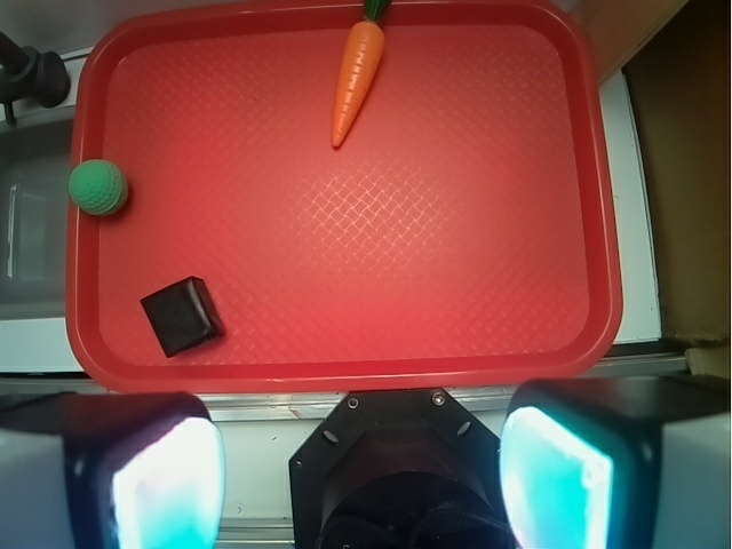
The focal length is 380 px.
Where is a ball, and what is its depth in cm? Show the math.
Position in the image: (98, 188)
Opposite edges: (69, 187), (127, 187)
Size in the image = 127 − 69 = 58 px
Real size ≈ 4.2 cm
Depth = focal length × real size ÷ size in the image = 380 × 4.2 ÷ 58 = 27.5 cm
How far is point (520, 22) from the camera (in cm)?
29.1
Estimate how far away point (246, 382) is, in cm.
26.7
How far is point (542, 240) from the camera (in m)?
0.282
